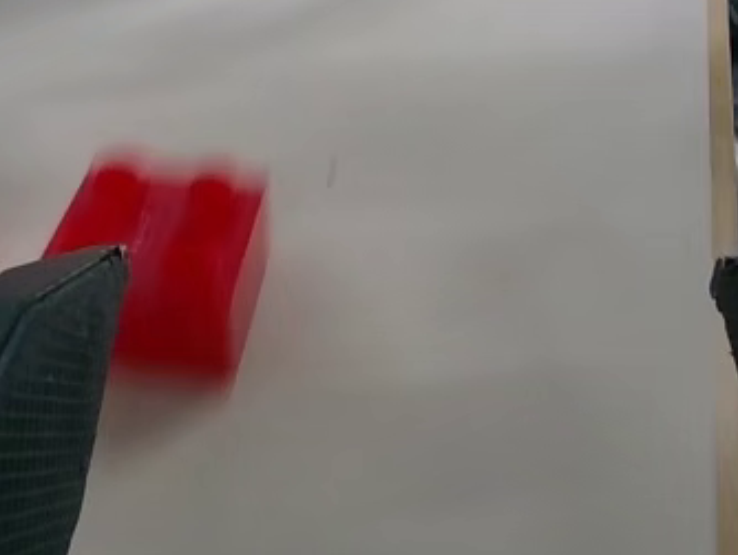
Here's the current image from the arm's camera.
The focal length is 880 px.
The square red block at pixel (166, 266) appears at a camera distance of 134 millimetres.
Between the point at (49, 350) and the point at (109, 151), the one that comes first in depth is the point at (49, 350).
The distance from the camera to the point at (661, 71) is 217 millimetres.
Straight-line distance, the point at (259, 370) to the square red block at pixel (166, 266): 25 millimetres.
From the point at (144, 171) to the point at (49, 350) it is 77 millimetres.
